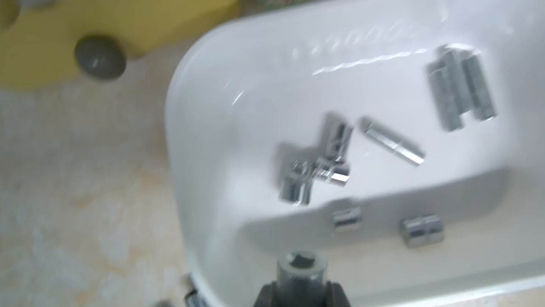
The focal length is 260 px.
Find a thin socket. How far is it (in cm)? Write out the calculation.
Pixel: (376, 132)
Endpoints: (364, 124), (423, 160)
Size in pixels = √((423 − 364)² + (160 − 124)²) = 69 px
Physical size ≈ 5.4 cm
Distance from the camera = focal length × physical size ÷ size in pixels = 260 × 5.4 ÷ 69 = 20.3 cm
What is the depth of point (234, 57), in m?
0.159
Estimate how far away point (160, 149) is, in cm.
21.2
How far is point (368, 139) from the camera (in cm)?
20.4
